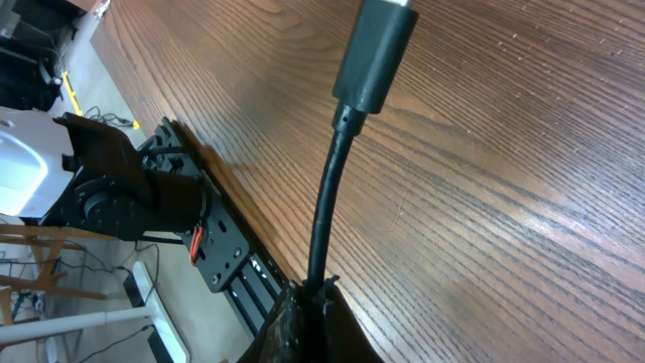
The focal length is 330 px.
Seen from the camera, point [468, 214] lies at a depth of two hundred forty-five millimetres.
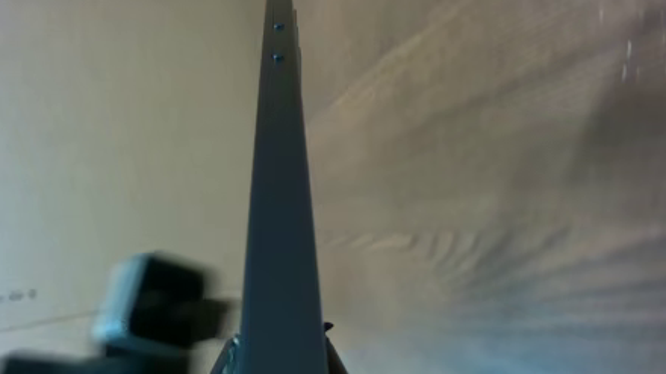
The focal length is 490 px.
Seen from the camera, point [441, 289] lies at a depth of four hundred twenty-four millimetres.
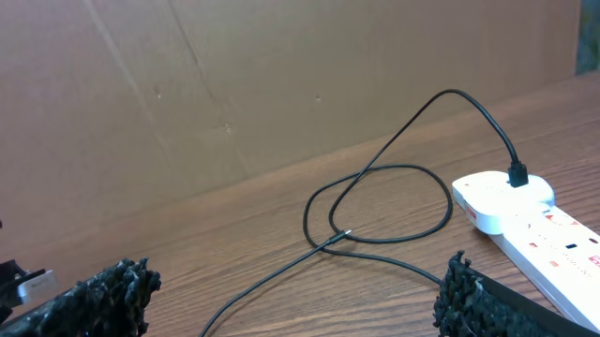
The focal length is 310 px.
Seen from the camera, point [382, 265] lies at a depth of three hundred twenty-three millimetres.
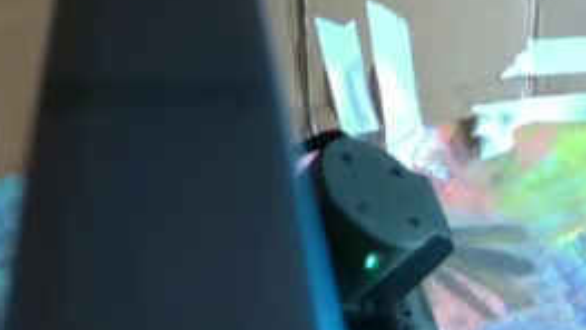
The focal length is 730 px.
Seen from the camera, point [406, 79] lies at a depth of one thousand fifty-two millimetres.
